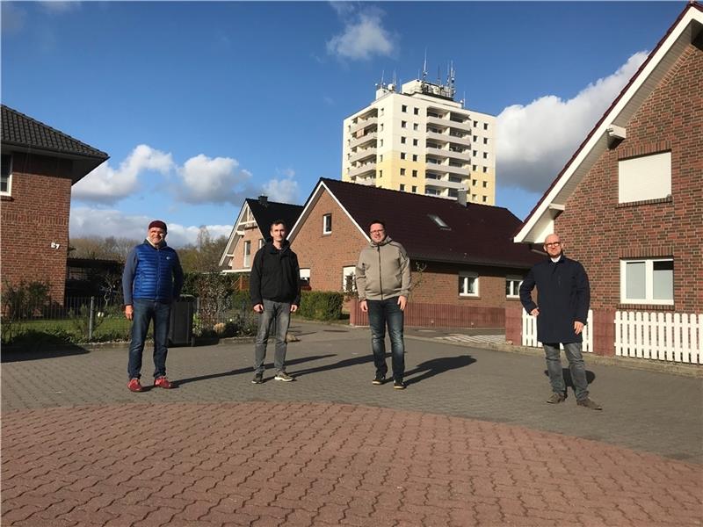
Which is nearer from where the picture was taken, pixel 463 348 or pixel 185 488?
pixel 185 488

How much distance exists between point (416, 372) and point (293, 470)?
5038 mm

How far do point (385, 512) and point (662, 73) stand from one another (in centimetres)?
1269

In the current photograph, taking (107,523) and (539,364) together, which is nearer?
(107,523)

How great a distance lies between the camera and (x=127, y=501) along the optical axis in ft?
10.8

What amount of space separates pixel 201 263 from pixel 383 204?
454 inches

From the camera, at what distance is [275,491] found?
3512 millimetres

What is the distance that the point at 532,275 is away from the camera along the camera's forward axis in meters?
6.89

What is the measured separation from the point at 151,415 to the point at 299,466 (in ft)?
6.80

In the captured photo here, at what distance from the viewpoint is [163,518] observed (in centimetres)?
307

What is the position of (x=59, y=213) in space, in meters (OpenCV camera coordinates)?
(-9.35, -1.59, 18.19)

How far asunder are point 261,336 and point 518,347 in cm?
727

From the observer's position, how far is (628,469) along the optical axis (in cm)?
425

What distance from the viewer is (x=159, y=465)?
3932 mm

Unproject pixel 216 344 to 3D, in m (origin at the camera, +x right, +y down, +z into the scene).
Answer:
(-2.91, 1.75, 12.24)

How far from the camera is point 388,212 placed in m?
27.2

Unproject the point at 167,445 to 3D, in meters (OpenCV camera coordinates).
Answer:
(-1.43, 1.41, 4.41)

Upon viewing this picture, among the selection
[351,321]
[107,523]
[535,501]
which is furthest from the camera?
[351,321]

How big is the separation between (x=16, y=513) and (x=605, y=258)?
1289 centimetres

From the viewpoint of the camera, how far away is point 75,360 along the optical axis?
9.29 metres

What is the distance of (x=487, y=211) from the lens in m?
33.1

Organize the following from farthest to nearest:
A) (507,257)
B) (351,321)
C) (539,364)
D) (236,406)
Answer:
(507,257) → (351,321) → (539,364) → (236,406)

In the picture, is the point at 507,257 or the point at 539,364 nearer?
the point at 539,364
